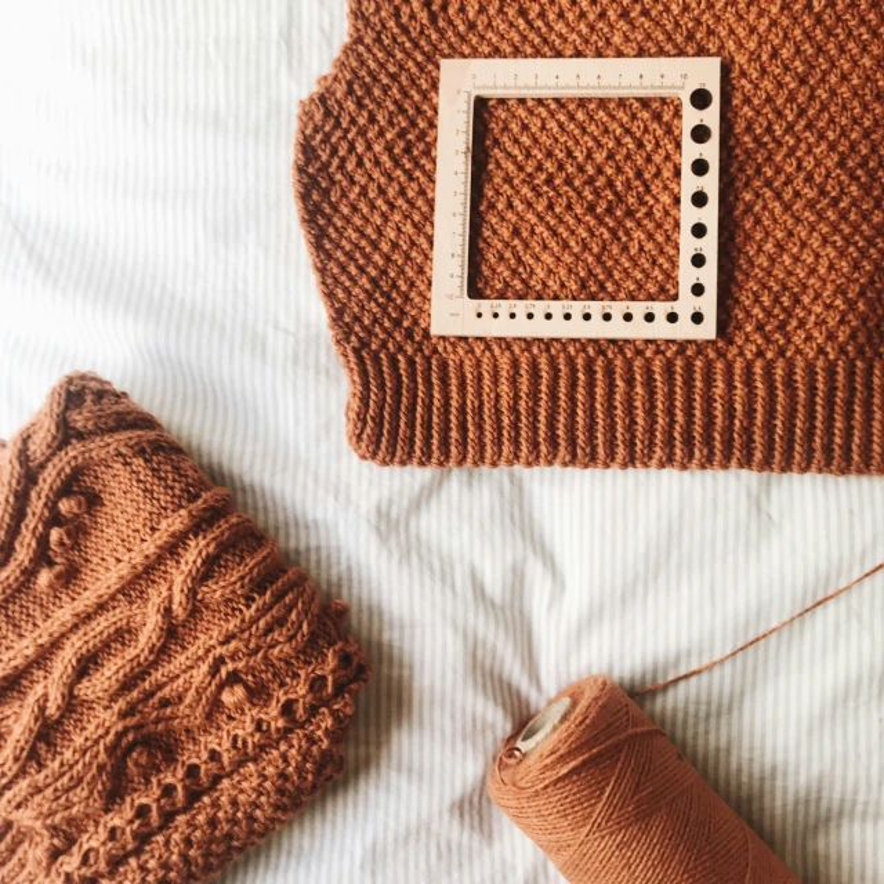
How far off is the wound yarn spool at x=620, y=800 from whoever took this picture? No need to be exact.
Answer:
approximately 58 cm
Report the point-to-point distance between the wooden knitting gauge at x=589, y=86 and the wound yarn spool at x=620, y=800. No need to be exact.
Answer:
approximately 33 cm
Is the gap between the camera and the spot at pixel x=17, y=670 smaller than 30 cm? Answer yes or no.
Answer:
no
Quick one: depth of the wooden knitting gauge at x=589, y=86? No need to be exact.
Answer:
approximately 62 cm
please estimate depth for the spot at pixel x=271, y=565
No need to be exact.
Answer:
approximately 61 cm
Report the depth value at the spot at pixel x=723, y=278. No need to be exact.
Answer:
approximately 62 cm
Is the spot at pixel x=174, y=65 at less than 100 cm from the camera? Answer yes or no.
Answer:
yes
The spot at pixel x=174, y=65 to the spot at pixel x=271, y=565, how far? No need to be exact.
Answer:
approximately 26 cm
